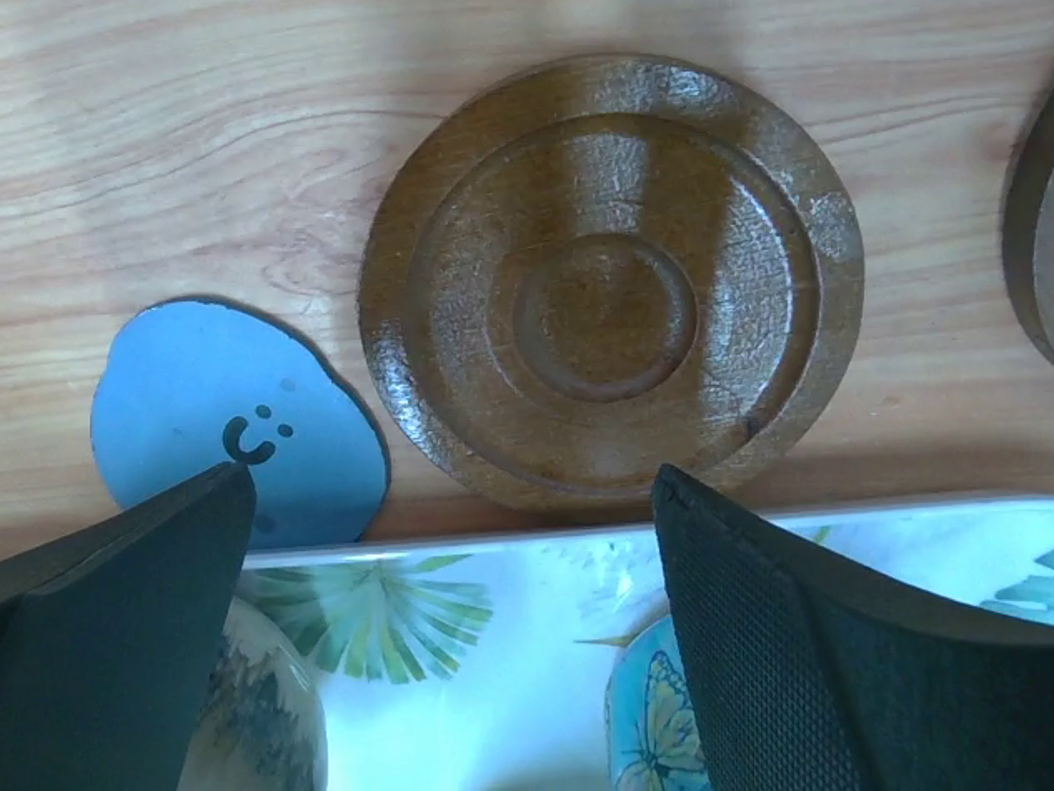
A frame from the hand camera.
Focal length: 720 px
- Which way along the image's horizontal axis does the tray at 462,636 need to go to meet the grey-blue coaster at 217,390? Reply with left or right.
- Left.
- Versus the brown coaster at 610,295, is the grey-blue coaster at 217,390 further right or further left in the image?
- Left.
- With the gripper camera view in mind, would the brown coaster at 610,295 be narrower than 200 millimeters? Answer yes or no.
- Yes.
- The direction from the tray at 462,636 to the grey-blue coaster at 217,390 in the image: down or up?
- Up.
